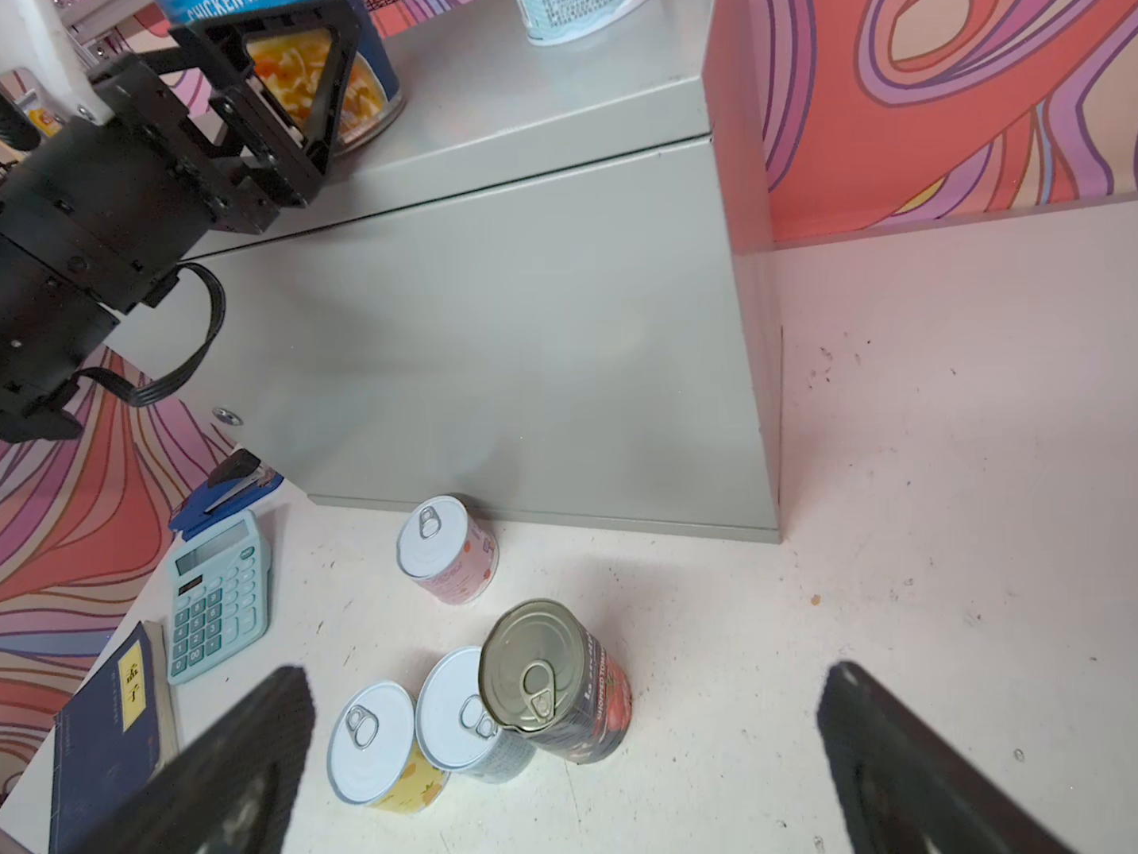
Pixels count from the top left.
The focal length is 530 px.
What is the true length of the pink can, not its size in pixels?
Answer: It measures roughly 0.095 m.
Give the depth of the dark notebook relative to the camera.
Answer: It's roughly 0.550 m from the lens.
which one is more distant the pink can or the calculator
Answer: The calculator lies farther out.
